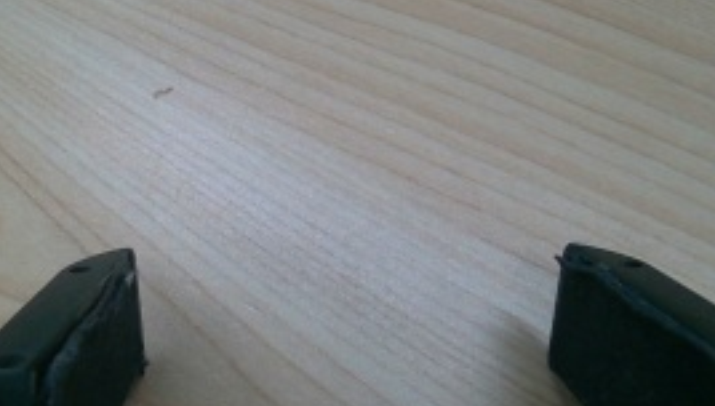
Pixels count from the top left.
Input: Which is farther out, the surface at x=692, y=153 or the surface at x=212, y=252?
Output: The surface at x=692, y=153 is further away.
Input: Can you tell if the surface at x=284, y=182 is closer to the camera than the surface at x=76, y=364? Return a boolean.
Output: False
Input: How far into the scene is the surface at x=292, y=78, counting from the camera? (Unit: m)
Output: That's 0.140 m.
